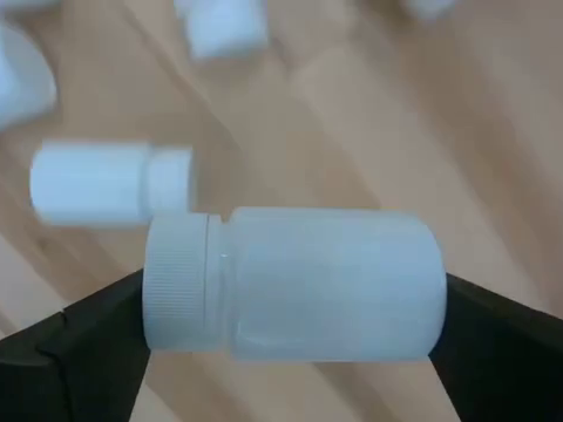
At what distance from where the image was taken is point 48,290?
209 mm

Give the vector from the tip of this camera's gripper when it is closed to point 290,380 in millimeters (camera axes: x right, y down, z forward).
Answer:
(3, 85, 125)

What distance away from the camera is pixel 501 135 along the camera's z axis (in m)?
0.213

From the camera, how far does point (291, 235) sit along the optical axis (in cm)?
9.1

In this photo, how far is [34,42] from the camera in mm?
180

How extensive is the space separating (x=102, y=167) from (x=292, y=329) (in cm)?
12.1

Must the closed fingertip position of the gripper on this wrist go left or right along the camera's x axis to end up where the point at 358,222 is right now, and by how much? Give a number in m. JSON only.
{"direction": "right", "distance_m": 0.018}

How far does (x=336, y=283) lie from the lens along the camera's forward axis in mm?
88

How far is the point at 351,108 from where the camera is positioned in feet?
0.664

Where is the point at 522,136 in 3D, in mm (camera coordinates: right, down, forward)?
(129, -40, 214)

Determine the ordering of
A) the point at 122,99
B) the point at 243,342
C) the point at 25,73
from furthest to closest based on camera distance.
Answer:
1. the point at 122,99
2. the point at 25,73
3. the point at 243,342

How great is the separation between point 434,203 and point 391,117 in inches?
2.12

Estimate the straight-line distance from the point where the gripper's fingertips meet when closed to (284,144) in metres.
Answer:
0.108

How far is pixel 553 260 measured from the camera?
0.232 meters

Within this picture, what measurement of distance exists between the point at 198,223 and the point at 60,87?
14.9cm

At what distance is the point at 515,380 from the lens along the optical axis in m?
0.071

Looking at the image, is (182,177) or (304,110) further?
(304,110)

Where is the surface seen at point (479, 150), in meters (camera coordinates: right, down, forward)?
(0.106, -0.033, 0.214)

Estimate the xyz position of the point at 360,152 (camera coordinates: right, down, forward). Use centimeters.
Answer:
(4.2, -3.1, 20.8)

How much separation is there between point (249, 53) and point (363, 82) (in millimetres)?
60

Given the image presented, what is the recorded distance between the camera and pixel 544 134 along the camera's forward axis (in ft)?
0.706

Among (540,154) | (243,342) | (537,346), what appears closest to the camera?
(537,346)

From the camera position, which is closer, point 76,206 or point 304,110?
point 76,206

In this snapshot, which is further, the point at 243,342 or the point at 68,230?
the point at 68,230

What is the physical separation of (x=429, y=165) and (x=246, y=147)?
100mm

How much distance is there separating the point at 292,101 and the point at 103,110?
98 mm

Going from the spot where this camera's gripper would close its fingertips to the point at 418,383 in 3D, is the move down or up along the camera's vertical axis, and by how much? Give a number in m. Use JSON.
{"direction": "down", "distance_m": 0.088}
